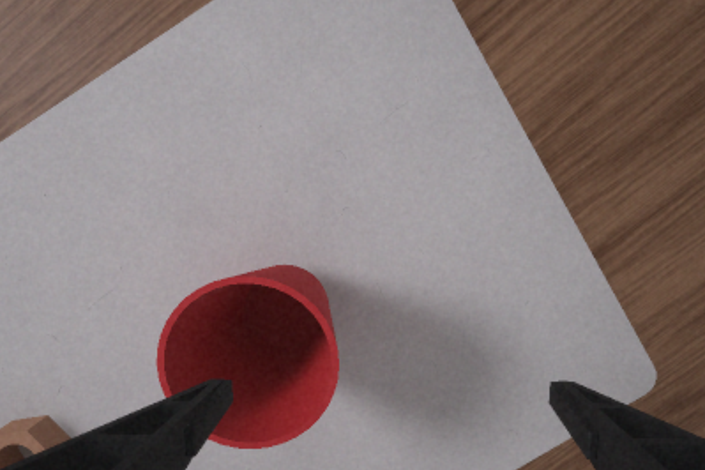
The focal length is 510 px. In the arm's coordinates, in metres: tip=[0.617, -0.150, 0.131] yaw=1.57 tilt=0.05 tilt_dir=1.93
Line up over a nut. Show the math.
Nut: pixel (20, 433)
Going straight down, the gripper lands at: (377, 278)
Gap right in the picture ≈ -0.209 m
Gap up in the picture ≈ -0.086 m
Picture right, in the arm's axes = (cos(yaw), sin(yaw)) = (cos(1.57), sin(1.57)) = (0.001, 1.000)
Picture up, in the arm's axes = (-sin(yaw), cos(yaw)) = (-1.000, 0.001)
Move = gap right × picture right + gap up × picture up = -0.209 × (0.001, 1.000) + (-0.086) × (-1.000, 0.001) = (0.086, -0.209) m
New position = tip + move = (0.617, -0.150) + (0.086, -0.209) = (0.703, -0.359) m
Length of the move = √(0.086² + (-0.209)²) = 0.226 m
Lined up before moving (within 0.02 m)? 0.226 ≥ 0.02, so no
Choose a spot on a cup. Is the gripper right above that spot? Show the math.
Cup: pixel (255, 352)
Going straight down, the gripper lands at: (377, 278)
Gap right in the picture ≈ -0.071 m
Gap up in the picture ≈ -0.038 m
Picture right, in the arm's axes = (cos(yaw), sin(yaw)) = (cos(1.57), sin(1.57)) = (0.001, 1.000)
Picture up, in the arm's axes = (-sin(yaw), cos(yaw)) = (-1.000, 0.001)
Move = gap right × picture right + gap up × picture up = -0.071 × (0.001, 1.000) + (-0.038) × (-1.000, 0.001) = (0.038, -0.071) m
New position = tip + move = (0.617, -0.150) + (0.038, -0.071) = (0.655, -0.221) m
Length of the move = √(0.038² + (-0.071)²) = 0.081 m
Lined up (within 0.02 m)? 0.081 ≥ 0.02, so no
